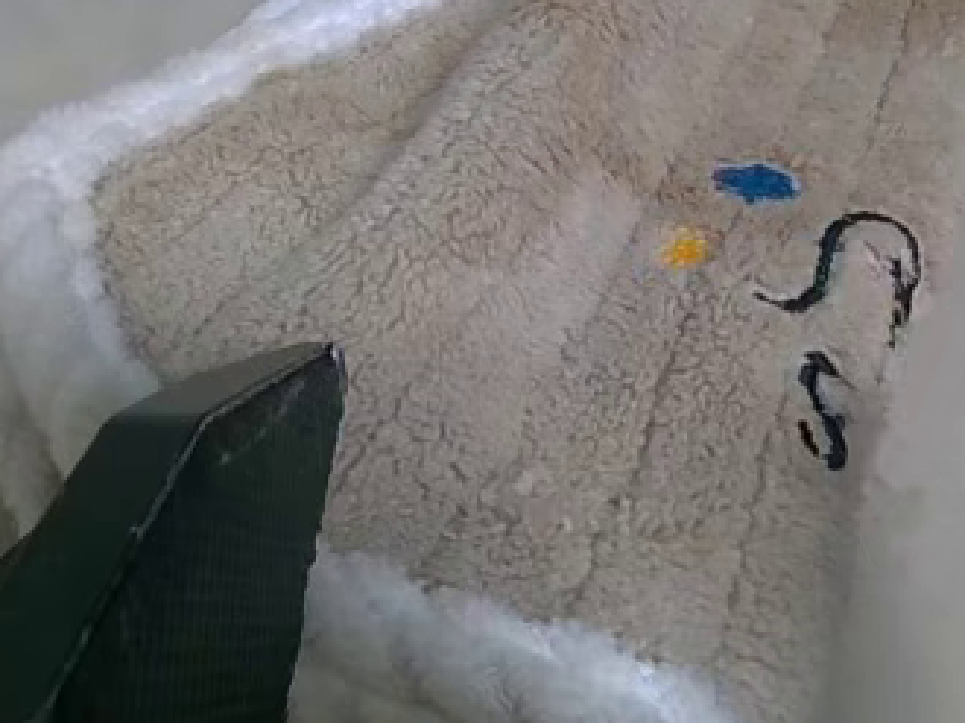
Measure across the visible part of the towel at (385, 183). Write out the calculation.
Real span ≈ 10.4 cm
Edges: (96, 100), (906, 334)
Apparent span = √((906 − 96)² + (334 − 100)²) = 843 px
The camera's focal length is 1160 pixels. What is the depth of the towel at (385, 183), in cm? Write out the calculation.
Distance = focal length × real span ÷ apparent span = 1160 × 10.4 ÷ 843 = 14.3 cm
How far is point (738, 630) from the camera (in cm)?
10.7
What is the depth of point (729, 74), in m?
0.168
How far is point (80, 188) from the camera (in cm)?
12.4
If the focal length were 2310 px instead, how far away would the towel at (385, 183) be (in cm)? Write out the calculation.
Distance = focal length × real span ÷ apparent span = 2310 × 10.4 ÷ 843 = 28.5 cm
